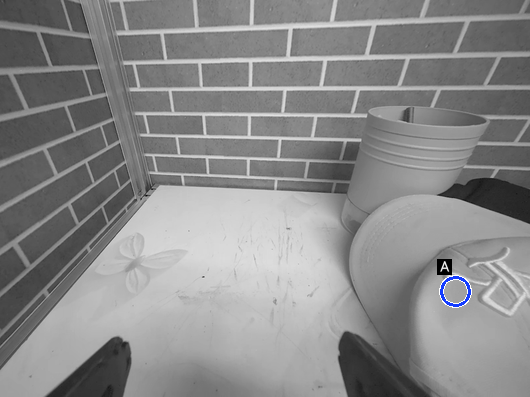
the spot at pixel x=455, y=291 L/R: Right
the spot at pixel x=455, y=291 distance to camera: 15.7 cm
